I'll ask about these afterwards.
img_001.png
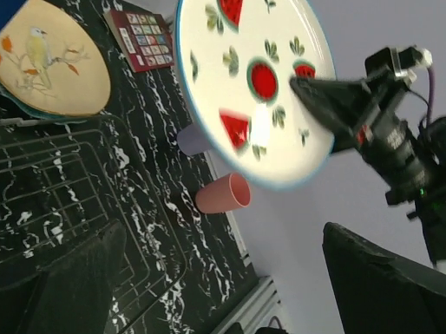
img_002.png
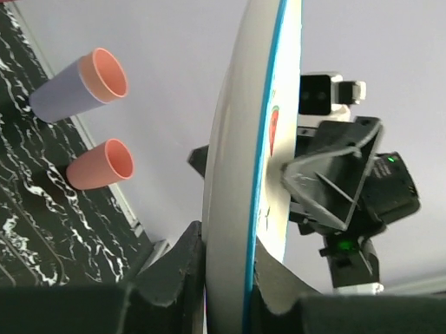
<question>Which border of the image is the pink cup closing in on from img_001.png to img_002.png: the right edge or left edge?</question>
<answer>left edge</answer>
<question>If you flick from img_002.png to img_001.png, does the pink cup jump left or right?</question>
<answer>right</answer>
